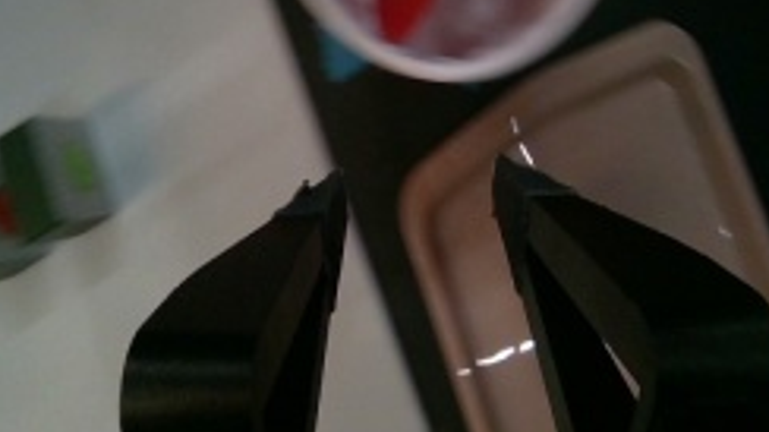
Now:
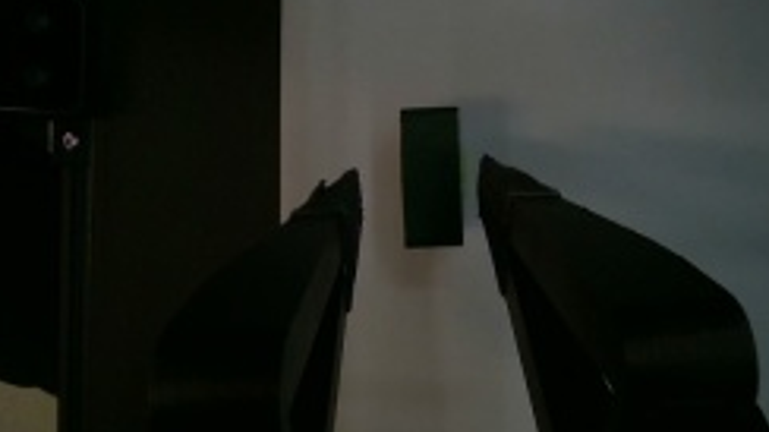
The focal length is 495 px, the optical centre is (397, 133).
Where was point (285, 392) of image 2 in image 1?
on the gripper
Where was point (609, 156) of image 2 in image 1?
[158, 129]
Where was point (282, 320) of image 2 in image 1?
on the gripper
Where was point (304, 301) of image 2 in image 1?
on the gripper
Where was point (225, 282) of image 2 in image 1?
on the gripper
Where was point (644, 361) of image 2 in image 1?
on the gripper
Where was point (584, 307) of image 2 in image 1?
on the gripper
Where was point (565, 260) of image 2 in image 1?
on the gripper
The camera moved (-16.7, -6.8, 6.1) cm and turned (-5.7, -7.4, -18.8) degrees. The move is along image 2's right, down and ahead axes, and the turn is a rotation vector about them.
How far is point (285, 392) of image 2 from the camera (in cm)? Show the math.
Same point in image 1: it moves with the camera, so can't triangulate
Depth by eye ≈ 7.2 cm
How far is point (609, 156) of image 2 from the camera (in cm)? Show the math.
Same point in image 1: (158, 129)
Lens distortion: small
With the camera's turn undone = (158, 129) rotated by (5.7, 7.4, 18.8) degrees = (250, 18)
Parallax in x = 250 - 609 = -359 px
Pixels from centre = 250 - 397 = -147 px
Depth = (focal length · move right - pixels from centre · move ahead) / parallax = (495 · (-16.7) - (-147) · 6.1) / (-359) = (-8266.5 - (-896.7)) / (-359) = -7369.8 / (-359) = 20.5 cm
